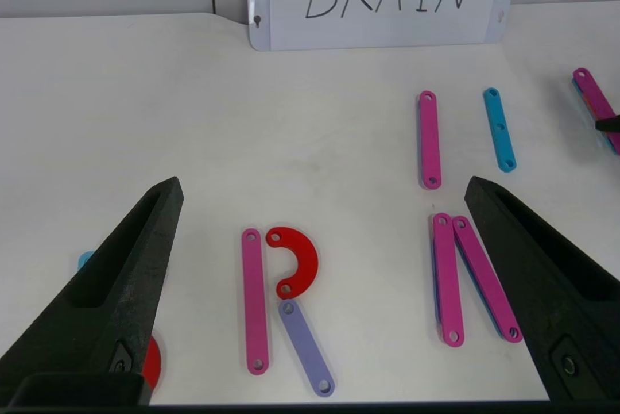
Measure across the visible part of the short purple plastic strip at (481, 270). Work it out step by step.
Real size ~ 13.0 cm
Opposite edges: (455, 216), (516, 342)
Size in the image = sqrt((516 - 455)**2 + (342 - 216)**2) = 140 px
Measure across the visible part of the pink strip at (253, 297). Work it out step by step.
Real size ~ 12.9 cm
Opposite edges: (250, 228), (258, 374)
Size in the image = sqrt((258 - 250)**2 + (374 - 228)**2) = 146 px
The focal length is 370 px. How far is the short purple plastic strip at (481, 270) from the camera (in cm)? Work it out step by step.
Depth = focal length * real size / size in the image = 370 * 13.0 / 140 = 34.4 cm
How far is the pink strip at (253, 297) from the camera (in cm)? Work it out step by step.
Depth = focal length * real size / size in the image = 370 * 12.9 / 146 = 32.7 cm
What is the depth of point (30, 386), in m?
0.06
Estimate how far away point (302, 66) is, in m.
0.46
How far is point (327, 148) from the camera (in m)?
0.41
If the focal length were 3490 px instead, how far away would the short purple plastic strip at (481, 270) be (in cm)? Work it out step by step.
Depth = focal length * real size / size in the image = 3490 * 13.0 / 140 = 324.1 cm
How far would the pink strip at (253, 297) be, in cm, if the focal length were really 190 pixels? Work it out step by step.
Depth = focal length * real size / size in the image = 190 * 12.9 / 146 = 16.8 cm
